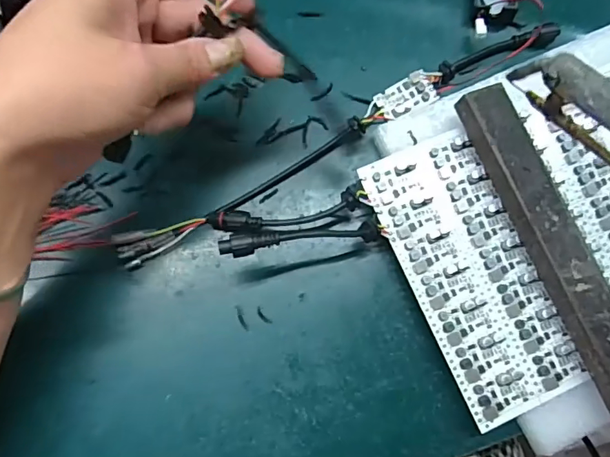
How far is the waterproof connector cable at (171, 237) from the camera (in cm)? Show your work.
Opposite edges: (114, 249), (381, 116)
Actual size ≈ 19.0 cm
Size in pixels = √((381 - 114)² + (249 - 116)²) = 298 px
Focal length ≈ 480 px
Depth = focal length × actual size / size in pixels = 480 × 19.0 / 298 = 30.6 cm
